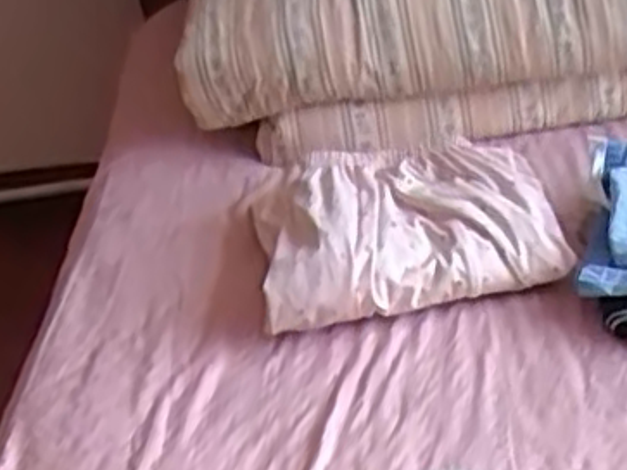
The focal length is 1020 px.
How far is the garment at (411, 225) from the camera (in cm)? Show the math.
Edges: (263, 253), (550, 203)
Actual span ~ 28.5 cm
Span in the image = sqrt((550 - 263)**2 + (253 - 203)**2) = 291 px
Depth = focal length * actual span / span in the image = 1020 * 28.5 / 291 = 99.9 cm
